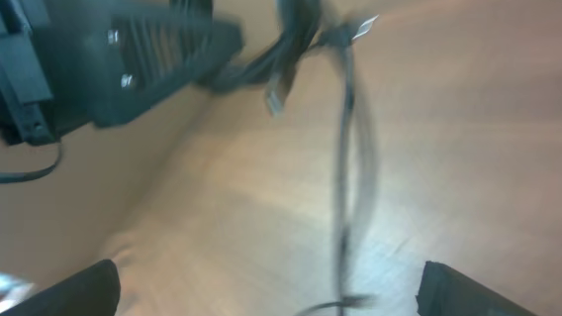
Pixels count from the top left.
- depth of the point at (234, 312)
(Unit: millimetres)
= 368
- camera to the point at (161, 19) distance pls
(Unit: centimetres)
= 15.2
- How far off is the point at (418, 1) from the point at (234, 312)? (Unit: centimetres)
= 50.2
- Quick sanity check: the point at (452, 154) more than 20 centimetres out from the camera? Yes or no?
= yes
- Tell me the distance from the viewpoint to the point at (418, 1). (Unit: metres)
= 0.485
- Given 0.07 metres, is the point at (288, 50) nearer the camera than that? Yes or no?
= no
